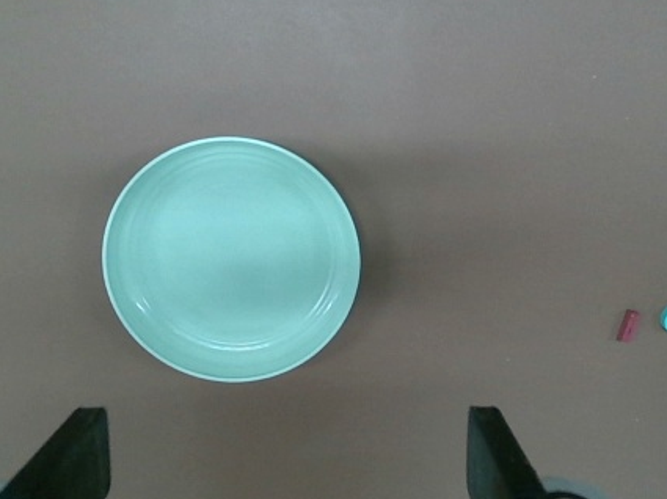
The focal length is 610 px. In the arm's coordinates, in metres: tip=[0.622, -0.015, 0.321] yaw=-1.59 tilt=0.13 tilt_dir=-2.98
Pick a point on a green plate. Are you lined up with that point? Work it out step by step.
Green plate: at (234, 258)
Spot straight below the gripper: (304, 182)
Gap right in the image ~ -0.058 m
Gap up in the image ~ -0.062 m
Image right, in the arm's axes = (cos(yaw), sin(yaw)) = (cos(-1.59), sin(-1.59)) = (-0.019, -1.000)
Image up, in the arm's axes = (-sin(yaw), cos(yaw)) = (1.000, -0.019)
Move = gap right * image right + gap up * image up = -0.058 * (-0.019, -1.000) + (-0.062) * (1.000, -0.019) = (-0.061, 0.059) m
Goal = tip + move = (0.622, -0.015) + (-0.061, 0.059) = (0.561, 0.044) m
Distance to move = sqrt((-0.061)**2 + 0.059**2) = 0.085 m
Lined up (within 0.02 m)? 0.085 >= 0.02, so no
